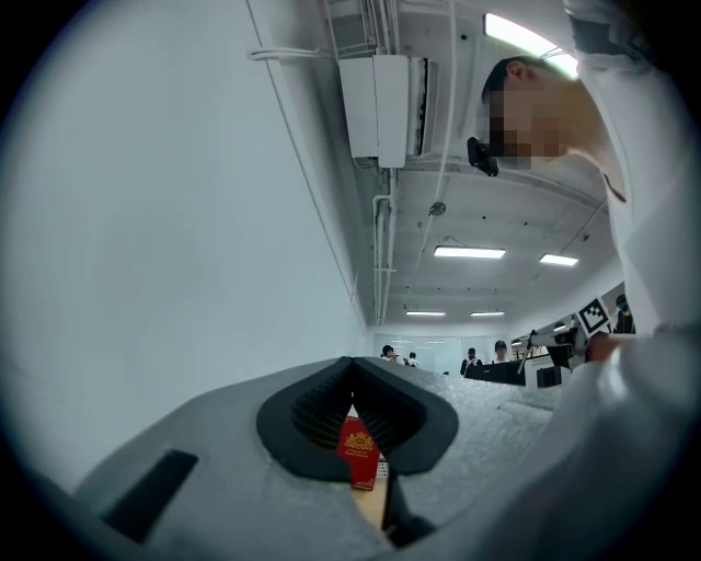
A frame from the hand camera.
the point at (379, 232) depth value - 82.1 in.
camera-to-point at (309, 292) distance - 42.8 in.
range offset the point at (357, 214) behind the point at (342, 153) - 33.3 in.
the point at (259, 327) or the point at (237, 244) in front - The point at (237, 244).
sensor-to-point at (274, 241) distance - 27.1 in.
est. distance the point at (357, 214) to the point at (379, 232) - 23.9 in.
